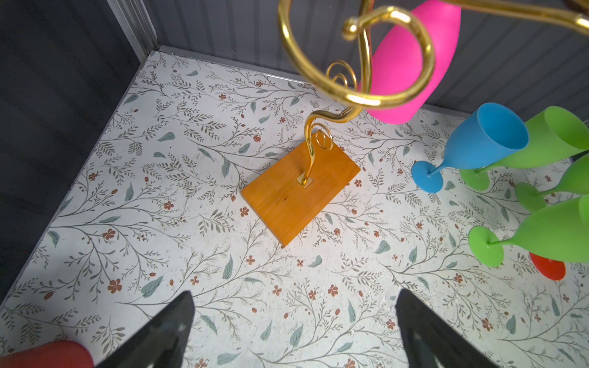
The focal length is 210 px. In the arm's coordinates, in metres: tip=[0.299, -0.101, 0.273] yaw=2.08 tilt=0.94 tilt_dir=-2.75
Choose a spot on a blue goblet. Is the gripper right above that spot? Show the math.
Blue goblet: at (475, 148)
Spot straight below the gripper: (268, 295)
Error right in the image ≈ 0.308 m
Error up in the image ≈ 0.192 m
Image right, in the arm's axes = (cos(yaw), sin(yaw)) = (cos(2.08), sin(2.08)) = (-0.487, 0.873)
Image up, in the arm's axes = (-sin(yaw), cos(yaw)) = (-0.873, -0.487)
Move = error right × image right + error up × image up = 0.308 × (-0.487, 0.873) + 0.192 × (-0.873, -0.487) = (-0.318, 0.175) m
Goal = tip + move = (0.299, -0.101) + (-0.318, 0.175) = (-0.019, 0.074) m
Length of the move = √((-0.318)² + 0.175²) = 0.363 m
Lined up (within 0.02 m)? 0.363 ≥ 0.02, so no
